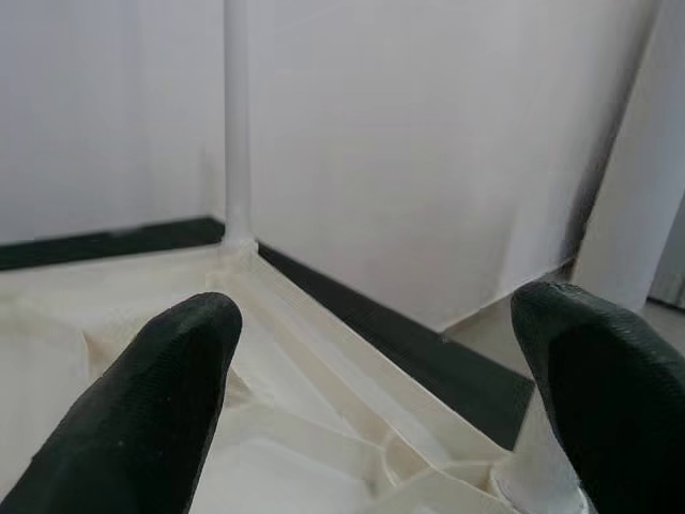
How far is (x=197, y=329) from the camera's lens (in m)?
0.079

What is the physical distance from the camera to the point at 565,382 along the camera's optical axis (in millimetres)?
79

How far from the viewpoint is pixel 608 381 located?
7.0cm

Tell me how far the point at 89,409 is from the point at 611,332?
81mm

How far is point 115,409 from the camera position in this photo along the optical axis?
6.1 cm

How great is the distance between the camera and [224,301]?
0.096 meters

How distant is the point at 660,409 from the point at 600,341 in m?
0.013

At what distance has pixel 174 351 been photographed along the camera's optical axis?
2.82 inches

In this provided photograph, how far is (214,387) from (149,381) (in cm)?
1.9

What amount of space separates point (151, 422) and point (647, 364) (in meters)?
0.074

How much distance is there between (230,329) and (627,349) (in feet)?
0.243

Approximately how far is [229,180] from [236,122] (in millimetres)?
76

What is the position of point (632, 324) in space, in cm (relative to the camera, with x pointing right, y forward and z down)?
(4.8, 7.2, 1.2)

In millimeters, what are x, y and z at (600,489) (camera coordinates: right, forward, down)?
(41, 70, 38)

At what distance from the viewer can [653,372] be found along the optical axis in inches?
2.50

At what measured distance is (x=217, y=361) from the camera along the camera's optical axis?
8.5cm

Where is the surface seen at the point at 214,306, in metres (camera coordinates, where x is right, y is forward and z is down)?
(-0.027, 0.090, 0.011)

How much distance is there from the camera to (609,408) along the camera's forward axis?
69 mm
